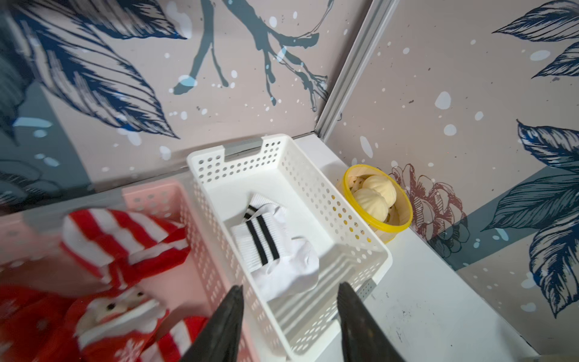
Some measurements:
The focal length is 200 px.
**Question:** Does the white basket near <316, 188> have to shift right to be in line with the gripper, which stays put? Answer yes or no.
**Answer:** no

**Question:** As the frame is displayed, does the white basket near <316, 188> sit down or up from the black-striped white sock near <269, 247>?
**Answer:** up

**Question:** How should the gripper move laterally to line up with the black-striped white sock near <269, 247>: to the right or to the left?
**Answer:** left

